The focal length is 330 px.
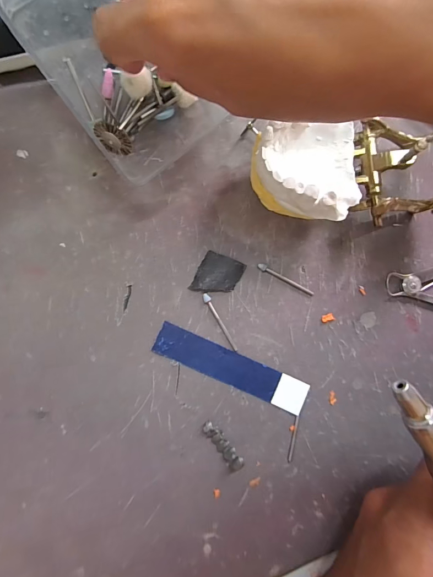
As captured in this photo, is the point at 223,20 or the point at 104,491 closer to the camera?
the point at 223,20

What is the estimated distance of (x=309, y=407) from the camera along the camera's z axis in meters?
0.22

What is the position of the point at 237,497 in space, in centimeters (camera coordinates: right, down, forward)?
(1.3, 13.0, 21.0)

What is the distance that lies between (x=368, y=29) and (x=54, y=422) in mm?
243

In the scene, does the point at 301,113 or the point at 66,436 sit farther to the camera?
the point at 66,436

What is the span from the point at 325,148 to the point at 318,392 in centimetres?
15.8

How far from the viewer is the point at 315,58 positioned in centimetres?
10.5

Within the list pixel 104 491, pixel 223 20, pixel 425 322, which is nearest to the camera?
pixel 223 20

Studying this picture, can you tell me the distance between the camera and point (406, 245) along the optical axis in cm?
23.1

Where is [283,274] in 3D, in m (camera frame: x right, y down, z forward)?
(0.046, -0.010, 0.224)

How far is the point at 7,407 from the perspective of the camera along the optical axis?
205mm

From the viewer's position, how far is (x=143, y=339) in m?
0.21

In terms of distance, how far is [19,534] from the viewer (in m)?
0.20

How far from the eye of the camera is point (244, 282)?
22.2 cm

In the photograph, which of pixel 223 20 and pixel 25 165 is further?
pixel 25 165

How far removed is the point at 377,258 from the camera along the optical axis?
229 millimetres

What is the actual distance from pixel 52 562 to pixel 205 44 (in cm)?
27.3

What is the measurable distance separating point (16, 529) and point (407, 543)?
21.1 centimetres

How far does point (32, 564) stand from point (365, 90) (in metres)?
0.29

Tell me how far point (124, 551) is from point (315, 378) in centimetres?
15.6

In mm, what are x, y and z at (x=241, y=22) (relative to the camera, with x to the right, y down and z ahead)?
(8, -84, 102)

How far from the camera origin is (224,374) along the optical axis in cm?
21.6

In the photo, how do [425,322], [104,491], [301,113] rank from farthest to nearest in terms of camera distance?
[425,322] → [104,491] → [301,113]
